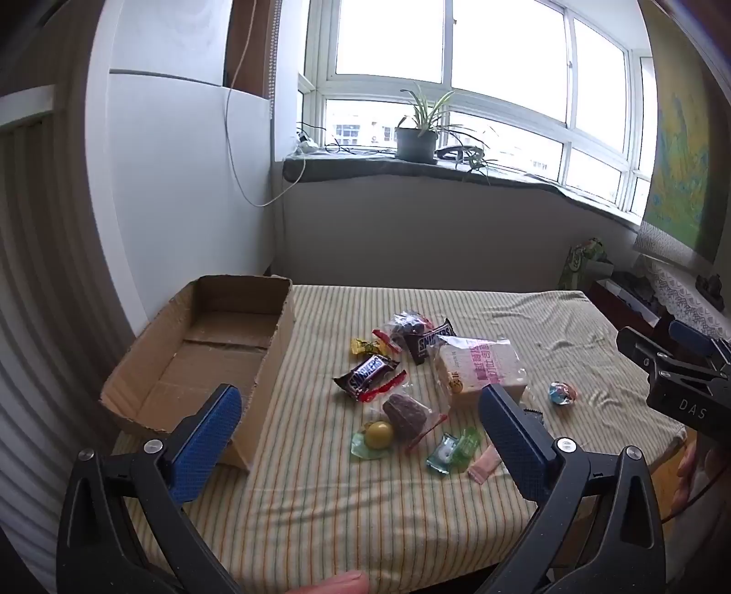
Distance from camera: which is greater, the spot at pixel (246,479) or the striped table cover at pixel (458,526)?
the spot at pixel (246,479)
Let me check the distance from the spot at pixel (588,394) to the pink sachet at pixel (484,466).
about 8.3 in
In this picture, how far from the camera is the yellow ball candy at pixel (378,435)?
about 9.4 in
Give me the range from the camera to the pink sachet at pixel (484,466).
about 8.6 in
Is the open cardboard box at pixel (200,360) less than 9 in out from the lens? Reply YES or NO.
NO
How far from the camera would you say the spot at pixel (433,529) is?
about 6.7 in
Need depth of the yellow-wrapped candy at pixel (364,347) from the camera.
about 13.9 in
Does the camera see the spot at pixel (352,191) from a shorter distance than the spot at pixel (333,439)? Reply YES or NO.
NO
